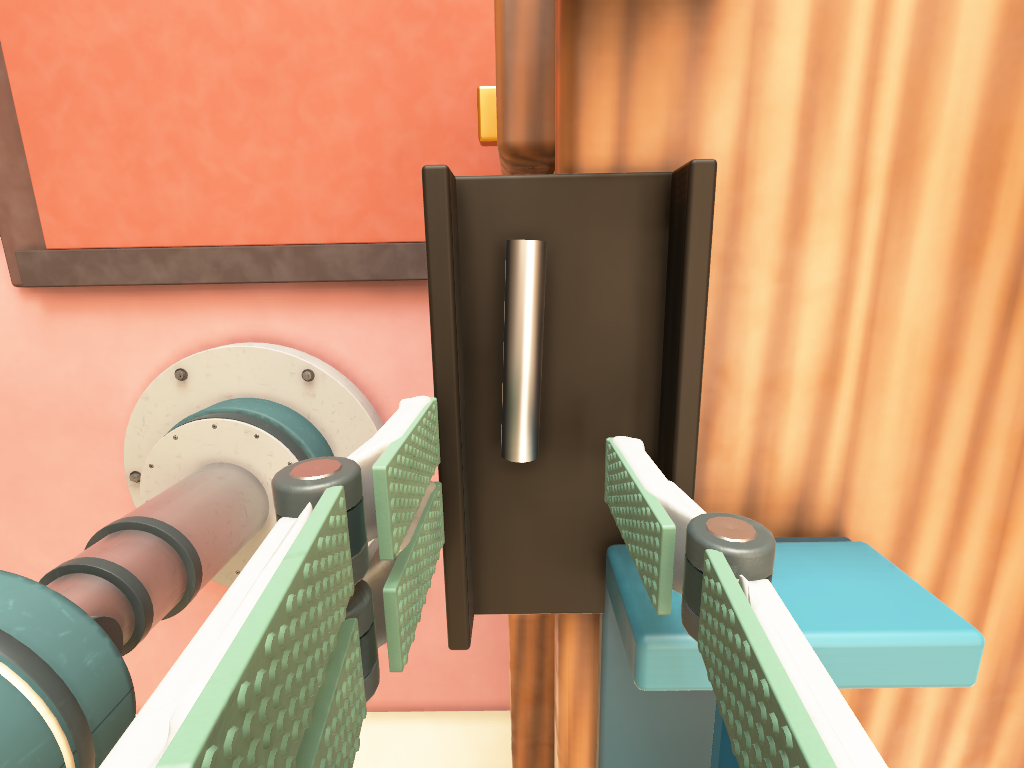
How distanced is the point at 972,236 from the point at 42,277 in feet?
4.413

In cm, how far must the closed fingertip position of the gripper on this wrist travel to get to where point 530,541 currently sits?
7.0

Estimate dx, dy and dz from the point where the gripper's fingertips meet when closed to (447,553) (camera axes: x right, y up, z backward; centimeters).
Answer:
(-3.1, -3.2, -3.6)

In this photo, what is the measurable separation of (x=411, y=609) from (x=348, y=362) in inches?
37.61

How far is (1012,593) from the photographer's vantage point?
0.249 m

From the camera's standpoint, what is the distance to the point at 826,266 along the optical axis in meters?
0.214

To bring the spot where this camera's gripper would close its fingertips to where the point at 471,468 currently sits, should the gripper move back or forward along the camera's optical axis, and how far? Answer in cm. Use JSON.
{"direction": "forward", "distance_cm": 5.2}

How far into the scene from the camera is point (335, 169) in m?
0.920

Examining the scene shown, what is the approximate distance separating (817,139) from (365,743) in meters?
1.414

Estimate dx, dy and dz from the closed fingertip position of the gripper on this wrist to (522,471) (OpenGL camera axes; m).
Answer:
(0.001, -0.001, -0.052)

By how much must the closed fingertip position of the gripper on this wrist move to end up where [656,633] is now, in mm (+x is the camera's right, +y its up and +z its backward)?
(46, -48, -1)

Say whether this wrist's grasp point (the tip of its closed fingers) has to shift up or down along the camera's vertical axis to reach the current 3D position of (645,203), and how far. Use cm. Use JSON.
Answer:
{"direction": "up", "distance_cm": 11.0}

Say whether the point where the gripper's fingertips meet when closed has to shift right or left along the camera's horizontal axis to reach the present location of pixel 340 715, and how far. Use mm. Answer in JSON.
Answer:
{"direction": "left", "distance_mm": 38}

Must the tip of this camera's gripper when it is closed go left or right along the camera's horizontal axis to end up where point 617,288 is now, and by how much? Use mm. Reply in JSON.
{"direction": "right", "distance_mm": 39}

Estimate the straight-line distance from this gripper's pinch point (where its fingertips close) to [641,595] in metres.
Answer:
0.066

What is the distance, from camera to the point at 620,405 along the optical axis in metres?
0.217

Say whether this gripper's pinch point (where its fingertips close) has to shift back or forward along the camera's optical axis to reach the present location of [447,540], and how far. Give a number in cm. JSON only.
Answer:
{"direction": "forward", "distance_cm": 3.5}

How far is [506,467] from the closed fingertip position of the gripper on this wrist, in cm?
5.2

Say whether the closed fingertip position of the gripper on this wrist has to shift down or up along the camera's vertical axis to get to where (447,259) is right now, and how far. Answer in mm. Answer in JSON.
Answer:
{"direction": "up", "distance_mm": 84}

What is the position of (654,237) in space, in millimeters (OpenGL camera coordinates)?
(57, 59, -201)
